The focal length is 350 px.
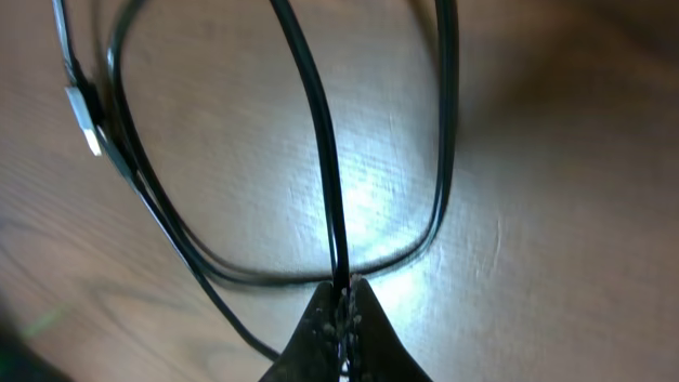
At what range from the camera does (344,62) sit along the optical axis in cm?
12.3

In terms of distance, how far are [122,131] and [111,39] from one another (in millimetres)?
44

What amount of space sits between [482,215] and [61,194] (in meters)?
0.248

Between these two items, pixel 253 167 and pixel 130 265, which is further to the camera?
pixel 130 265

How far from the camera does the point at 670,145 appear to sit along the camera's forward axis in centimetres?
9.9

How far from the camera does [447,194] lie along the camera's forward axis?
0.128 m

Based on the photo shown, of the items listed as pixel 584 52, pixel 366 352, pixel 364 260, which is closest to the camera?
pixel 366 352

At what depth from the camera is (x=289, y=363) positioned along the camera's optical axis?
60mm

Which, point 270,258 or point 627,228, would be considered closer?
point 627,228

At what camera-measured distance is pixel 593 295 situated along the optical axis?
0.123m

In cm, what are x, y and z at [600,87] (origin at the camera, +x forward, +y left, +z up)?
(10.0, -7.4, 3.0)

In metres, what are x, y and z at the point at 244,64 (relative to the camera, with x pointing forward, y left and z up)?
(0.138, 0.038, 0.050)

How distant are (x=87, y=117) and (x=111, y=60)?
0.033 meters

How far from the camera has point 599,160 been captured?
10.7 centimetres

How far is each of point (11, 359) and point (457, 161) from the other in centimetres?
48.7

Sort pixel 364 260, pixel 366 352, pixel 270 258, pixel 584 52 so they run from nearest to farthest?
pixel 366 352, pixel 584 52, pixel 364 260, pixel 270 258

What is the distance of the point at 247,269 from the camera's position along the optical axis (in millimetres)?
183

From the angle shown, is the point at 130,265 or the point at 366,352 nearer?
the point at 366,352

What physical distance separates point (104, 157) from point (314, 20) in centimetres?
14.5

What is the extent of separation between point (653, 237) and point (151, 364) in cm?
31.0

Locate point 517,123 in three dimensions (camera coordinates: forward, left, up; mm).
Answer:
(111, -56, 21)

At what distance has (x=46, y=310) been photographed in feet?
0.979

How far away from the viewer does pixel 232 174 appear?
16.2cm
